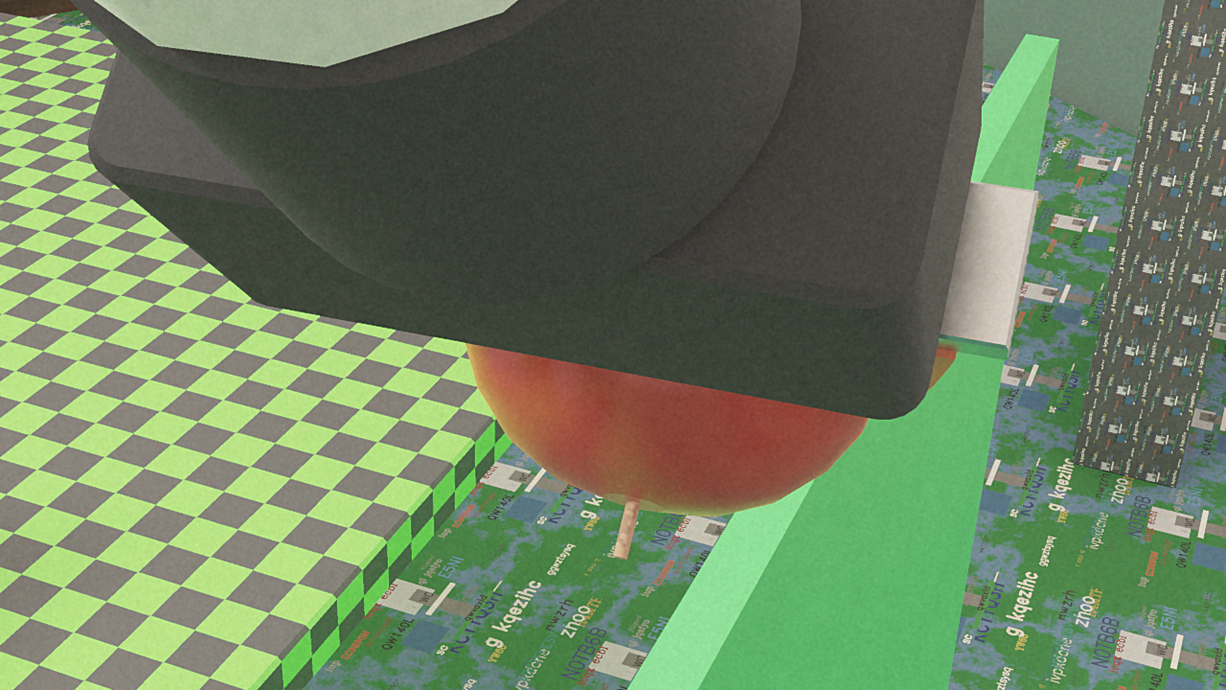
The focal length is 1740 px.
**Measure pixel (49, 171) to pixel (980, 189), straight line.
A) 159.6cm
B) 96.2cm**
B

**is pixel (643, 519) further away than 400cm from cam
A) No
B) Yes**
A

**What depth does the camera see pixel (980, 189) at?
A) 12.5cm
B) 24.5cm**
B

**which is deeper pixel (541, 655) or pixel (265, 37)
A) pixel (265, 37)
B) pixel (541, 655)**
B

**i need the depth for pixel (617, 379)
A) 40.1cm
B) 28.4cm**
B

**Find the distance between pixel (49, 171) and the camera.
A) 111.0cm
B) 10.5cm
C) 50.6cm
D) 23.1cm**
A

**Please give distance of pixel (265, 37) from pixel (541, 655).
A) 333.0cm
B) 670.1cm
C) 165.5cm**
C

